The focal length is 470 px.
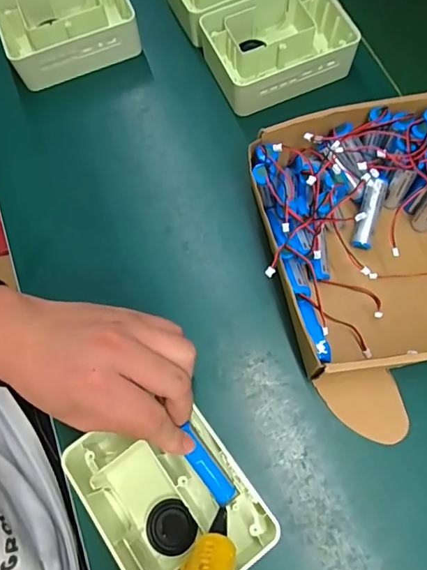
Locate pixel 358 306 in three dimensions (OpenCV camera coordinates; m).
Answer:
(0.131, 0.019, 0.420)

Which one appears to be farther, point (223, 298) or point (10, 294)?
point (223, 298)

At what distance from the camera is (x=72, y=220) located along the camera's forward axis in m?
0.479

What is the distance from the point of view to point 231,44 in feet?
1.639

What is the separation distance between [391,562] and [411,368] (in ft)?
0.490

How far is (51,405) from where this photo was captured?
0.326m

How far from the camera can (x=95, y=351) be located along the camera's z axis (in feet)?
1.001

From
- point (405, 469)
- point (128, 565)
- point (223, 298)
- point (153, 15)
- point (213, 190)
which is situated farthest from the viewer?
point (153, 15)

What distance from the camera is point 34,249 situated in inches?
18.57

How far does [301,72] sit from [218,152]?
4.57 inches

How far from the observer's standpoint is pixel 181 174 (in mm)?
485

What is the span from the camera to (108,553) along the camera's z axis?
0.343m

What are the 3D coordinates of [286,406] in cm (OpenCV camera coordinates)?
(6.2, 10.3, 40.0)

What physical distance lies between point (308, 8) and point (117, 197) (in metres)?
0.298

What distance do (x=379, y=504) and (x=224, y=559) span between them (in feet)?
0.457

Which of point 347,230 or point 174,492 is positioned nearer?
point 174,492

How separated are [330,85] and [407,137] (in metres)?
0.157

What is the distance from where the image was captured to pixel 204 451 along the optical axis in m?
0.356

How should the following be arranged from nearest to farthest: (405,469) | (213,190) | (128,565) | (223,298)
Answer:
(128,565) → (405,469) → (223,298) → (213,190)

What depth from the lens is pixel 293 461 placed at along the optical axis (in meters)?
0.386

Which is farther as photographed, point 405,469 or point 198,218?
point 198,218

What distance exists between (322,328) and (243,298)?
7.8cm

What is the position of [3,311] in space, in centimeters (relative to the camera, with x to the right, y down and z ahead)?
(-15.0, 1.9, 33.8)
